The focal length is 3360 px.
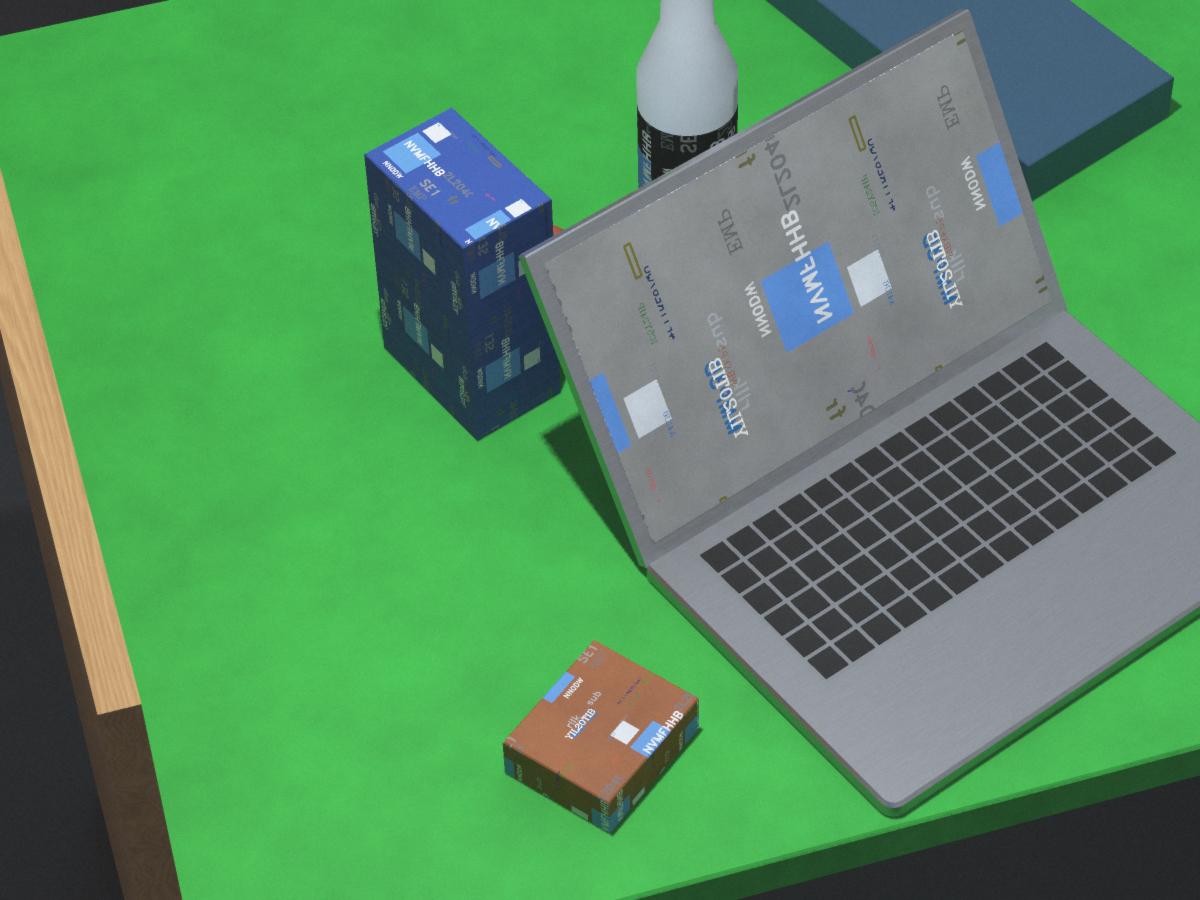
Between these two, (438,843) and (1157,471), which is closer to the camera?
(438,843)

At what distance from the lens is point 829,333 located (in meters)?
1.932

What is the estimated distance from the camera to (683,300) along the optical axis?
1.878m

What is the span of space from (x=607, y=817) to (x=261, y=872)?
0.609 ft

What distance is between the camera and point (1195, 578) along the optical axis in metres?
1.880

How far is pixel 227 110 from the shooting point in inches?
85.14

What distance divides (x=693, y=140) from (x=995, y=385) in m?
0.229

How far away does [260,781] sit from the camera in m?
1.817

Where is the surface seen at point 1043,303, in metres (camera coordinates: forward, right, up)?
(2.006, 0.265, 0.088)

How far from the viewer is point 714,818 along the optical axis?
1795 mm

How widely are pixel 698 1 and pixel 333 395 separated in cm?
32.1

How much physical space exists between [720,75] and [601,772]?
16.99 inches

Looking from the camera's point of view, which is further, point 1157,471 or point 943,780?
point 1157,471

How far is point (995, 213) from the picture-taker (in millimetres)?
1978

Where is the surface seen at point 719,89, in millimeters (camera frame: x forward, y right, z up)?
(1957, 70, 210)

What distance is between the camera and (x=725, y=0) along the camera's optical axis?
7.288ft

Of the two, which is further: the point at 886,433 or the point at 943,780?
the point at 886,433
